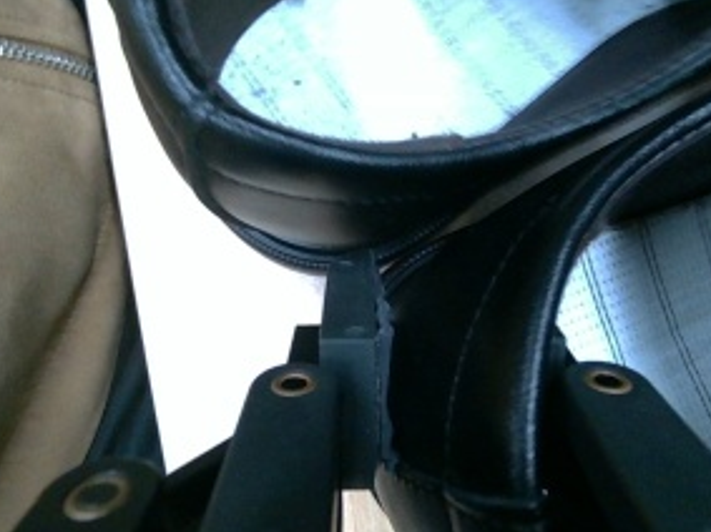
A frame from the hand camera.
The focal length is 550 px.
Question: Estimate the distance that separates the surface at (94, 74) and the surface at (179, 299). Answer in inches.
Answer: 4.0 in

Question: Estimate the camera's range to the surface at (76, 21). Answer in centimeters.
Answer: 20.8 cm

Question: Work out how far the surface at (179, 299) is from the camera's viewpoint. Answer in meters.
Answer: 0.169 m

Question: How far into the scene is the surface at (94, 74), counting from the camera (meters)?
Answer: 0.205 m

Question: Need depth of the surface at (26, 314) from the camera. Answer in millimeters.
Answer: 191 mm

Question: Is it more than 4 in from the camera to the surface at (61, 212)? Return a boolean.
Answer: true

